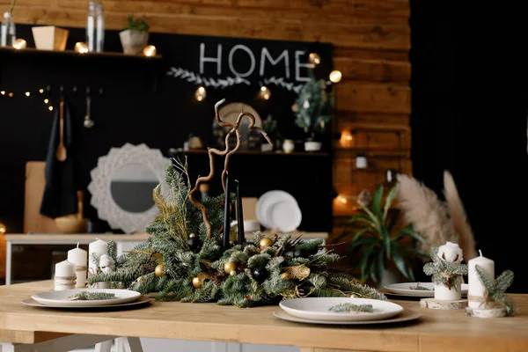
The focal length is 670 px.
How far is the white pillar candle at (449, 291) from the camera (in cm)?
179.4
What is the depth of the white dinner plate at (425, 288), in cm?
207.2
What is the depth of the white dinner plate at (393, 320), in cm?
151.7
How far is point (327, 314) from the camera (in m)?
1.60
